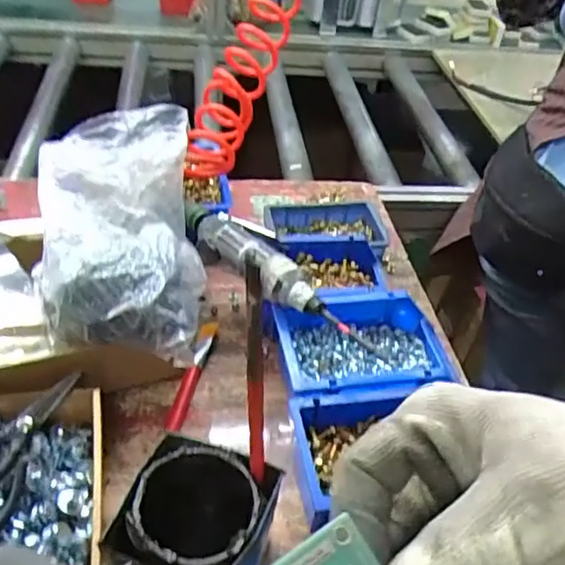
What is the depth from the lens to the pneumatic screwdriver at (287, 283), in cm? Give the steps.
Edge pixels: (187, 225), (387, 359)
True span parallel to the image plane ~ 23.7 cm
Span in pixels = sqrt((387 - 187)**2 + (359 - 225)**2) = 241 px
Focal length ~ 590 px
Depth = focal length * true span / span in pixels = 590 * 23.7 / 241 = 58.0 cm
